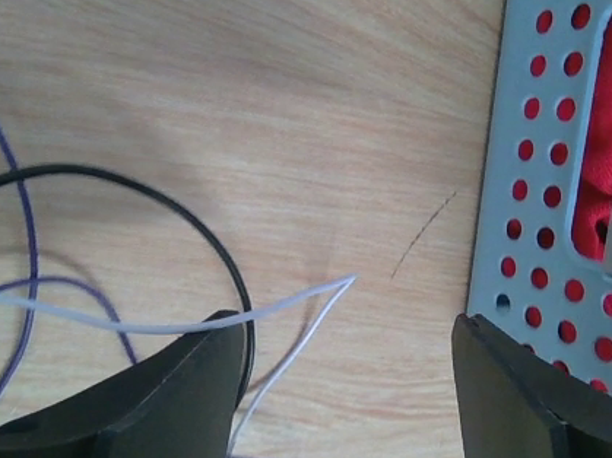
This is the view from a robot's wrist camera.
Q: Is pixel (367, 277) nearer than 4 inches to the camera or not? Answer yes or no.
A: no
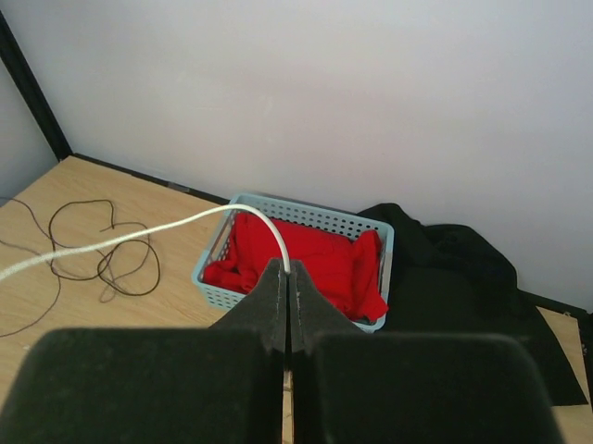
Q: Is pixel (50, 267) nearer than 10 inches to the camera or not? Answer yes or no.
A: no
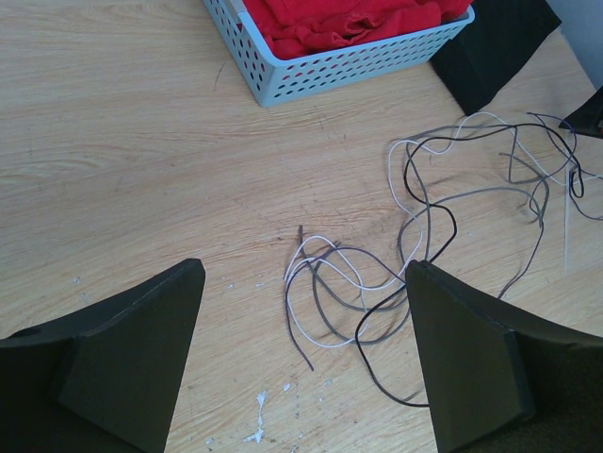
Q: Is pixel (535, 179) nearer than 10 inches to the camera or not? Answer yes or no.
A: no
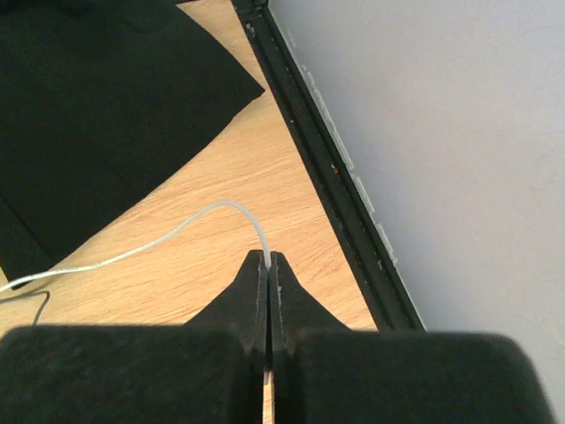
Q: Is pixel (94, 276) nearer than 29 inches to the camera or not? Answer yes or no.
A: yes
